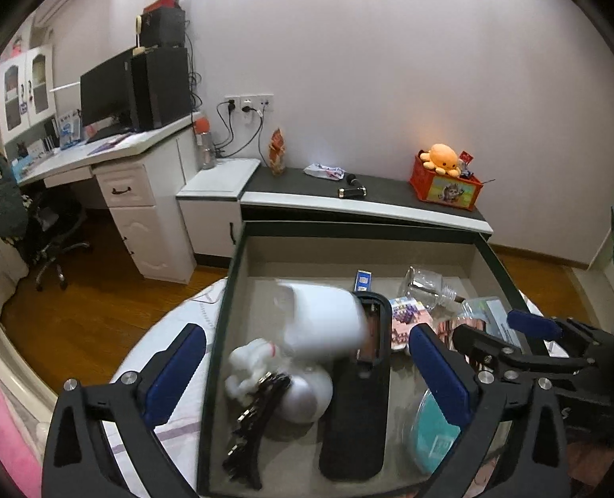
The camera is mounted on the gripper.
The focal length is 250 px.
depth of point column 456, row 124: 38 inches
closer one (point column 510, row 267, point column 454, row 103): Point column 454, row 103
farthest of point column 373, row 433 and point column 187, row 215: Point column 187, row 215
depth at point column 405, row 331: 7 inches
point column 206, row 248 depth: 45 inches
